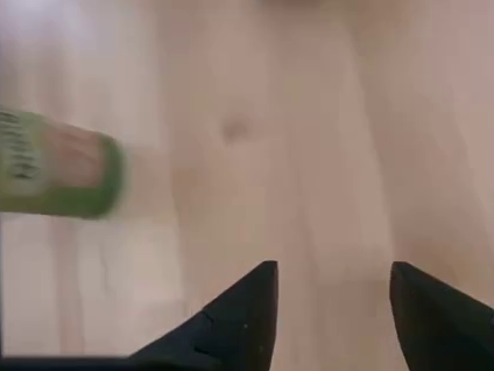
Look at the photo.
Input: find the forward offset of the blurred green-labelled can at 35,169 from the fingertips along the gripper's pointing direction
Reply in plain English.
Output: The approach depth from the fingertips to the blurred green-labelled can at 35,169 is about 11.8 cm.
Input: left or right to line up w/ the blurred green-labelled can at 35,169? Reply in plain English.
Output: Relative to the gripper, the blurred green-labelled can at 35,169 is on the left.
